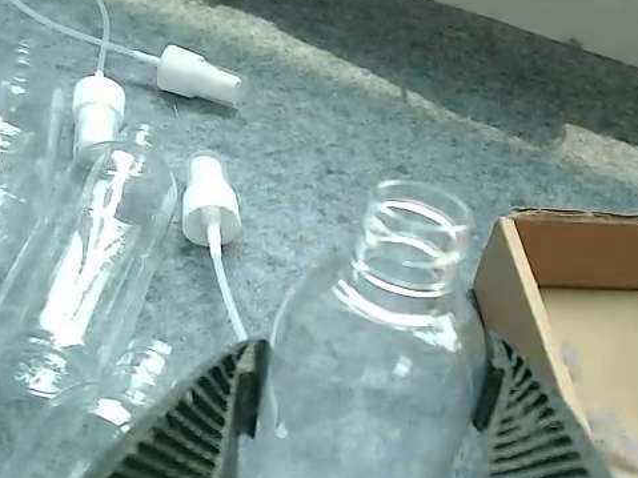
**camera to the surface at (604, 450) distance pls**
~203mm

**So how far away from us is the surface at (610, 253) in this picture?**
~238mm

**At what distance from the camera does the surface at (514, 196) appear?**
~291mm

**Is the surface at (356, 109) less than 100mm from the camera?**
No

